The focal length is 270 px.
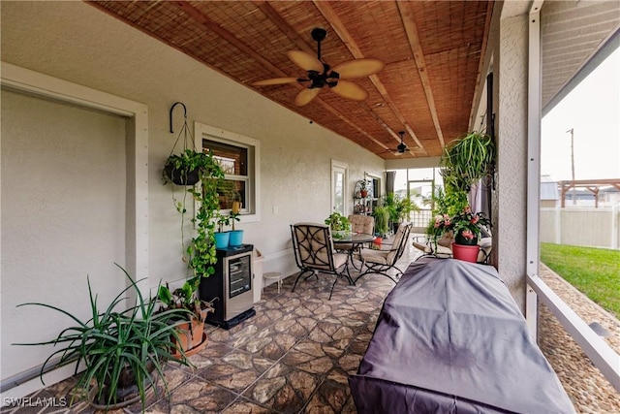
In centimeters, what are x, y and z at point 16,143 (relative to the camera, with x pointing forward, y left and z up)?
(187, 204, 45)

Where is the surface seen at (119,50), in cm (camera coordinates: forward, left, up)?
(235, 166, 136)

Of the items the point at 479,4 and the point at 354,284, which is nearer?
the point at 479,4

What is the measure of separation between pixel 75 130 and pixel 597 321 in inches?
137

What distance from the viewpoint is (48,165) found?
2.02m

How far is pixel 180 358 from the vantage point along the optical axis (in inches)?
89.4

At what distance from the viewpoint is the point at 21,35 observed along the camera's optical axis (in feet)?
6.06

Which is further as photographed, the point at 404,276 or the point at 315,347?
the point at 315,347

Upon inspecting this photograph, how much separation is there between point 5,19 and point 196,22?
1.26 metres

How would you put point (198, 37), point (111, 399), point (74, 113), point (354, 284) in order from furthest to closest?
point (354, 284) > point (198, 37) > point (74, 113) > point (111, 399)

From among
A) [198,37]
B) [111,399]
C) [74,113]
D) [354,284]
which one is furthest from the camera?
[354,284]

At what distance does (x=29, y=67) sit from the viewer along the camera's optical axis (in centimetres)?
186

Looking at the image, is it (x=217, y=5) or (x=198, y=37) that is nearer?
(x=217, y=5)

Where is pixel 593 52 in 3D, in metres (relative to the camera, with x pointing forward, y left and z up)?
(1.29, -1.36, 0.74)

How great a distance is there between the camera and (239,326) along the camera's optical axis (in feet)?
9.35

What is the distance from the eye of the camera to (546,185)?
5.49ft

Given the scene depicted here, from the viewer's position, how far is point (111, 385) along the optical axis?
1.53 meters

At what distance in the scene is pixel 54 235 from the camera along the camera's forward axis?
206cm

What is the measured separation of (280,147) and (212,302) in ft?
8.65

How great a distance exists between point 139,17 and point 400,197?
9.51m

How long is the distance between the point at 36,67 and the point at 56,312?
1817mm

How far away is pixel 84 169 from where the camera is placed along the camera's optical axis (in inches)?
87.4

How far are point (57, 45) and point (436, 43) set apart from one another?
10.9 feet
